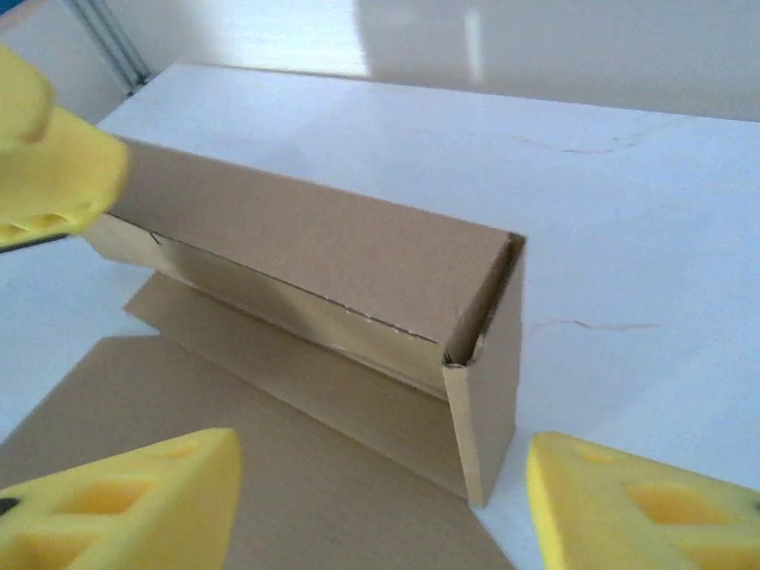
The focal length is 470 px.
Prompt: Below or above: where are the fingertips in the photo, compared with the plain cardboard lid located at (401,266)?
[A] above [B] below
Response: B

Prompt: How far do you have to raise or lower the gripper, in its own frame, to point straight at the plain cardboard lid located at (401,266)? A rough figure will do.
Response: Up 11 millimetres

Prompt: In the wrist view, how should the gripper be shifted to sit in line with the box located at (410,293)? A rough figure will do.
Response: Right 8 millimetres / up 7 millimetres

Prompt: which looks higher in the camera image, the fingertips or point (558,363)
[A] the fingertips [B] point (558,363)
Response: B

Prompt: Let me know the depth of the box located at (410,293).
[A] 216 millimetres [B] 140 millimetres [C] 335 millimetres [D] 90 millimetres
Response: B

